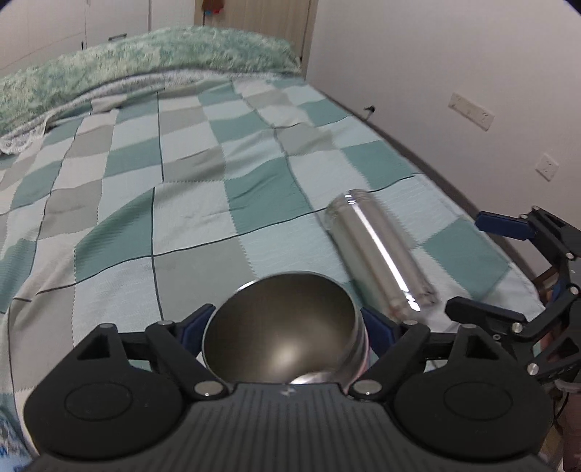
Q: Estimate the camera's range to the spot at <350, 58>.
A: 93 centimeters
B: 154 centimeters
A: B: 154 centimeters
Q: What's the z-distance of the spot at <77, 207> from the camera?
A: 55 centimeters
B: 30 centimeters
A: B: 30 centimeters
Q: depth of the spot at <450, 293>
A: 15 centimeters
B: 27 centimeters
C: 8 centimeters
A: B: 27 centimeters
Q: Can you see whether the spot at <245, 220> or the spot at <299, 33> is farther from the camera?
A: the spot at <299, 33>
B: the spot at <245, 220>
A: A: the spot at <299, 33>
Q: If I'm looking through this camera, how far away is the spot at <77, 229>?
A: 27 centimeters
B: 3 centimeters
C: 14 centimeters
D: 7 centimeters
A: A: 27 centimeters
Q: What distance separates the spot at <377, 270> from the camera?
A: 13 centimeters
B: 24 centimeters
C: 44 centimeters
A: B: 24 centimeters
